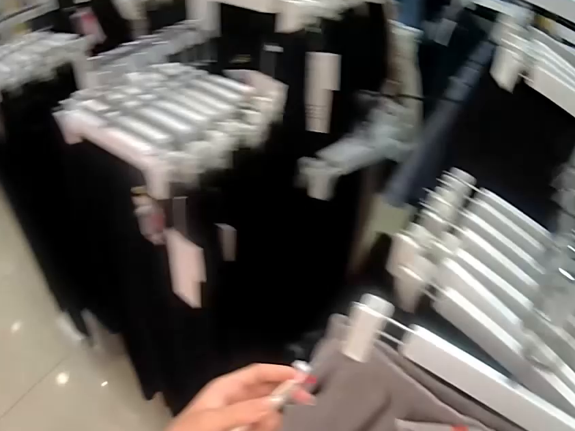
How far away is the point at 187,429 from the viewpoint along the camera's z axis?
11.41 inches

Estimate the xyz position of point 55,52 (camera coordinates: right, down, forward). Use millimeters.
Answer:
(-485, -366, 753)

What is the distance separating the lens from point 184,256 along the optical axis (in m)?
0.517

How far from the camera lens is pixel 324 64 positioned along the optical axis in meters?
0.606

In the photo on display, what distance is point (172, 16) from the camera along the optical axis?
70.1cm

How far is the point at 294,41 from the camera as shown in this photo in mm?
558

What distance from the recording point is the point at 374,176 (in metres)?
1.001

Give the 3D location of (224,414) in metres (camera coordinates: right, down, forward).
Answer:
(-0.045, 0.148, 0.285)

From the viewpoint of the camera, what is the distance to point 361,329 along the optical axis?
1.168ft

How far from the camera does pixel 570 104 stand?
15.05 inches

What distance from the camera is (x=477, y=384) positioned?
0.306m
